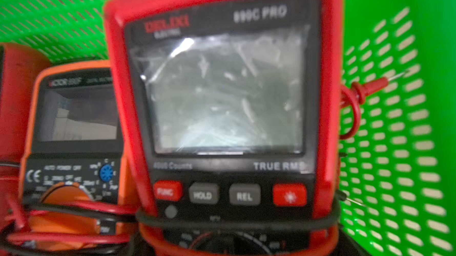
The sideways correction needed to align the end effector with the orange meter seen at (74, 135) is 4 in to the left.
